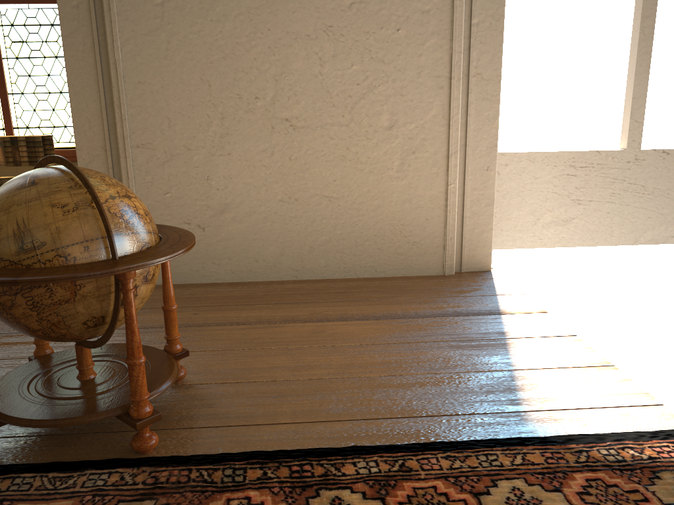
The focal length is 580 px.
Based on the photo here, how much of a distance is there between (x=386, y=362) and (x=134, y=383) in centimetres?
172

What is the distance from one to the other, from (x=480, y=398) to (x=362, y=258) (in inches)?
104

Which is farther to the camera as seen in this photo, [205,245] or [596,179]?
[596,179]

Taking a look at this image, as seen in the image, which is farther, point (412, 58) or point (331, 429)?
point (412, 58)

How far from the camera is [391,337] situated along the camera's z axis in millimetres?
4322

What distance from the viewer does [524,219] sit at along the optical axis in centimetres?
688

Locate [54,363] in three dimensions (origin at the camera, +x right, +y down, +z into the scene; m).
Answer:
(-1.64, 0.58, 3.38)

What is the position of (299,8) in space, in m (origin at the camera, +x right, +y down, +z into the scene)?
(-0.34, -2.28, 5.20)

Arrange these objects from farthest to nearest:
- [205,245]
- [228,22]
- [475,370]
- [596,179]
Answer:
1. [596,179]
2. [205,245]
3. [228,22]
4. [475,370]

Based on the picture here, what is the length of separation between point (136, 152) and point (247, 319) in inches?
78.7

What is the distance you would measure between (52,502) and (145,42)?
160 inches

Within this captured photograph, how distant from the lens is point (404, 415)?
3223 mm

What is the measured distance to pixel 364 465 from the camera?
2.74 meters

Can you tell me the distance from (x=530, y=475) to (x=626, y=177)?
528 centimetres

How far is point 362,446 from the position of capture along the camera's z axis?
9.46 feet

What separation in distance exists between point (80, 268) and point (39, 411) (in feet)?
2.69

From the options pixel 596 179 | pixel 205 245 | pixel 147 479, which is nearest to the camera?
pixel 147 479

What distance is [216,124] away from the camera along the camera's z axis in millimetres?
5409

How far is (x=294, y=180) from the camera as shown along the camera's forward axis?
5.59 m

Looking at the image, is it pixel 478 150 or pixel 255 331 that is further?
pixel 478 150

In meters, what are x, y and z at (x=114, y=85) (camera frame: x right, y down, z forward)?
(-2.00, -1.61, 5.26)

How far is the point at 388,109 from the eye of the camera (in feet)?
18.0

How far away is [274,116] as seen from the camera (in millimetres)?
5424
